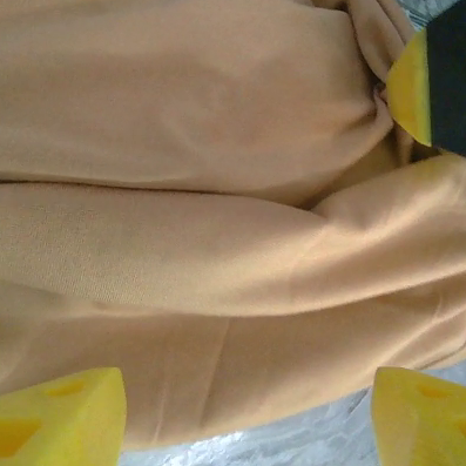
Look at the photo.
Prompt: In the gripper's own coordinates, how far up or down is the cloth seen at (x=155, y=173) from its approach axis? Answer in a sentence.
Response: Move 2.5 cm up.

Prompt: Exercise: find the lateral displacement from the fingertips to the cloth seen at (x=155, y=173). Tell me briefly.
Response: About 2.8 cm left, I think.

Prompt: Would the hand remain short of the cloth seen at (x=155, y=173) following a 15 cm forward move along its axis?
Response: no

